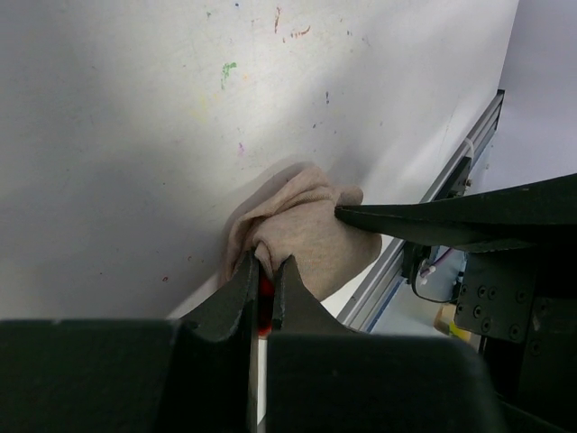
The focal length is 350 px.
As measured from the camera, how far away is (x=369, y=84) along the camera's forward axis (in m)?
0.208

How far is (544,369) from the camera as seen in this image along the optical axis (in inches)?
4.91

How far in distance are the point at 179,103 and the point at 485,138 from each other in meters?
0.580

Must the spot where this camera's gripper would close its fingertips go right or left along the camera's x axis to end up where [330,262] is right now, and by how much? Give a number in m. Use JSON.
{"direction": "right", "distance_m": 0.026}

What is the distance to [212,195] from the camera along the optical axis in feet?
0.450

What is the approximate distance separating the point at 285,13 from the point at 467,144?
416mm

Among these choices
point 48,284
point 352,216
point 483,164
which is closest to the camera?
point 48,284

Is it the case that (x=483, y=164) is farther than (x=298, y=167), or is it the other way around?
(x=483, y=164)

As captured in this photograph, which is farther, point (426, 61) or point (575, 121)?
point (575, 121)

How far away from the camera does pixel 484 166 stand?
0.653 meters

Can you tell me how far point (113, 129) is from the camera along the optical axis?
99 millimetres

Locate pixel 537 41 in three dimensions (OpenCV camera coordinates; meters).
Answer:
(0.362, -0.256, 0.504)

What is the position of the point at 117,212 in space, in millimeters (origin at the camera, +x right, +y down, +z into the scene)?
(-52, -2, 108)

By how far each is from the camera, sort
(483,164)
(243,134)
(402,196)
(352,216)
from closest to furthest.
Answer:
(243,134) → (352,216) → (402,196) → (483,164)

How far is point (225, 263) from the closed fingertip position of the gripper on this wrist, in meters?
0.021

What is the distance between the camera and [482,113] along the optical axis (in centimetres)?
50.3

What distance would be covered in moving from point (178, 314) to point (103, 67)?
3.71 inches

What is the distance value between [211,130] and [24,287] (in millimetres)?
74

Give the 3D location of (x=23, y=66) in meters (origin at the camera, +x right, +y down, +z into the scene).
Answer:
(-0.059, -0.034, 0.079)

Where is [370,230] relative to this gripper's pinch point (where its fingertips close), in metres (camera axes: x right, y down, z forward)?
(0.048, -0.012, 0.030)

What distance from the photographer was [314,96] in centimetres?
16.9

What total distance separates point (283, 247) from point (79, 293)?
7.2 centimetres

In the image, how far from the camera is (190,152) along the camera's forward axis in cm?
12.2

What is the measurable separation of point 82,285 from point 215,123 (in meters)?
0.069

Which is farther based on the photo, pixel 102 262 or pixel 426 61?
pixel 426 61

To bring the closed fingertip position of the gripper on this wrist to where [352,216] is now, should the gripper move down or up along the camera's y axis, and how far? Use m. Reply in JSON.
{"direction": "up", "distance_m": 0.019}

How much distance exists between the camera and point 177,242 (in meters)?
0.130
